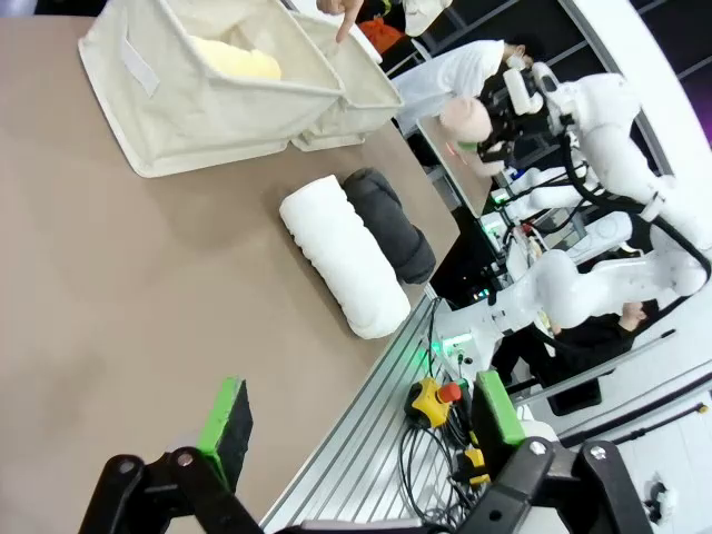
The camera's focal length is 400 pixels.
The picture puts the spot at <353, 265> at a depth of 48.4 cm.
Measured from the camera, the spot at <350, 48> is 77.8 cm away.
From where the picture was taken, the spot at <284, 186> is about 54.6 cm away.
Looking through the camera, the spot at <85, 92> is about 33.1 cm away.
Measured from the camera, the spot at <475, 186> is 234.4 cm away.
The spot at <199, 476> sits 8.4 cm from the camera.
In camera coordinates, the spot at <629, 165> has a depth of 55.9 cm.
